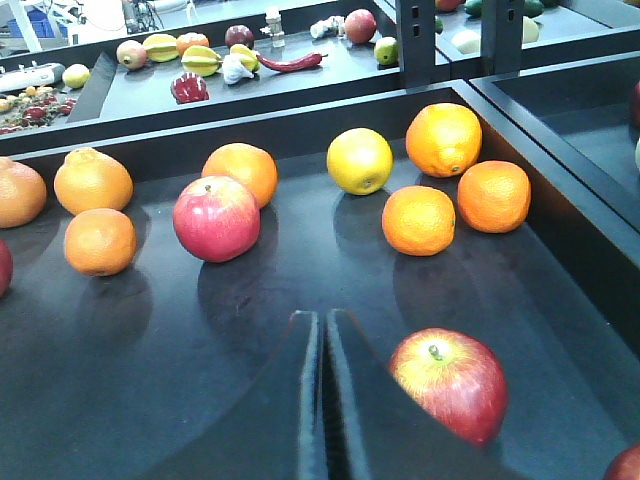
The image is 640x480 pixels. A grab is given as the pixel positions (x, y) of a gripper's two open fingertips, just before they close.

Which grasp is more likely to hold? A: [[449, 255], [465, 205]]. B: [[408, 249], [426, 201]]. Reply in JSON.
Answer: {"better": "B", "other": "slips"}

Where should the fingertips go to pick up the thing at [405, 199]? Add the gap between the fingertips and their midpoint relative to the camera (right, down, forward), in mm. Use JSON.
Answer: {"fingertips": [[379, 216], [459, 228]], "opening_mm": 85, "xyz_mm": [103, -3, 508]}

